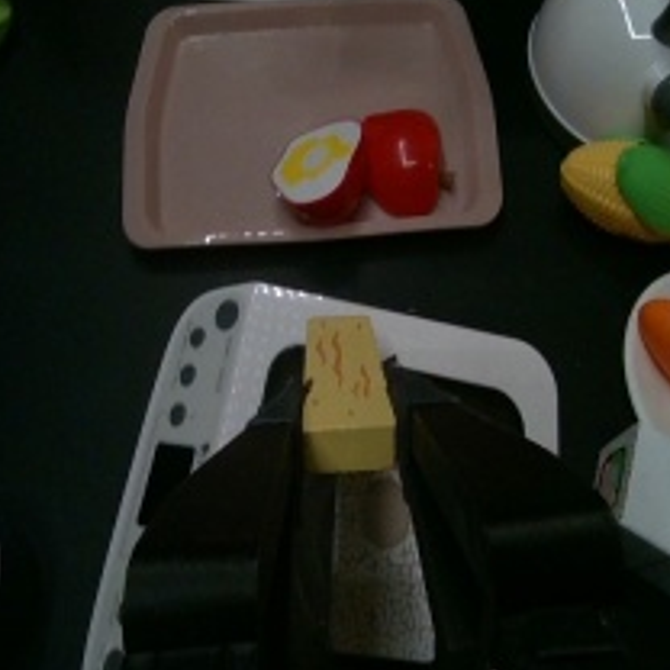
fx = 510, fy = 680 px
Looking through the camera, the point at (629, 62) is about 27 cm away.
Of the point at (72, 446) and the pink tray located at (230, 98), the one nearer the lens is the point at (72, 446).
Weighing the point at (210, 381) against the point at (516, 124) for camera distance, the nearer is the point at (210, 381).
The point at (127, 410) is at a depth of 26 cm.
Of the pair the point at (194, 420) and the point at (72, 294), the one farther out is the point at (72, 294).
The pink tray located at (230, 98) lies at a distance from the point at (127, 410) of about 17 cm.
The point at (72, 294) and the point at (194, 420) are 11 cm apart.
